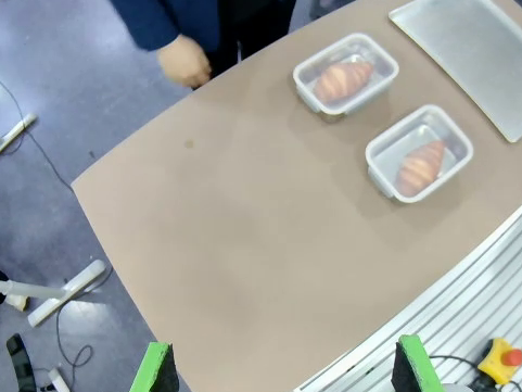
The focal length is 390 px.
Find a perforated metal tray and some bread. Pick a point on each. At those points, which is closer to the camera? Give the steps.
Perforated metal tray: pixel (487, 54), depth ~ 77.2 cm
Bread: pixel (420, 168), depth ~ 68.3 cm
Depths: 68.3 < 77.2
Closer: bread
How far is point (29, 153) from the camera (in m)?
1.78
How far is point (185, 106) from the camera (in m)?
0.77
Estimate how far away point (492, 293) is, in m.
0.81
